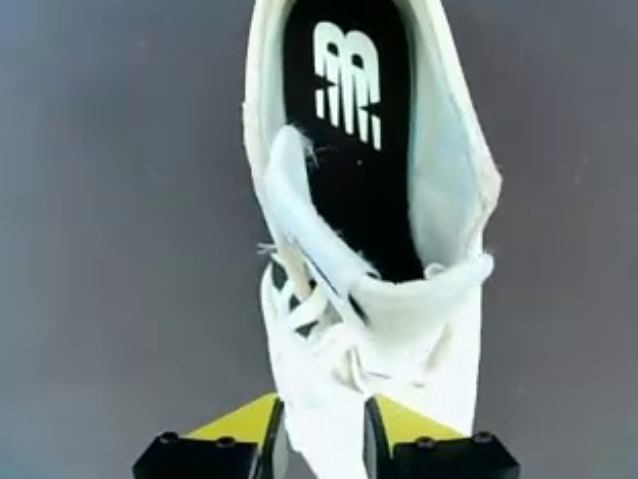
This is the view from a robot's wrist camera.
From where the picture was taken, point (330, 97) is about 7.4in away.
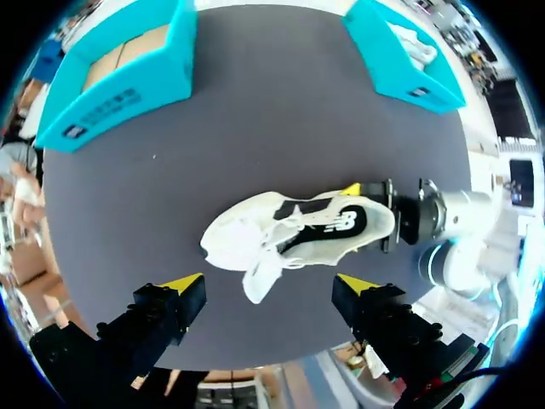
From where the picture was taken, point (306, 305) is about 13.3in away.
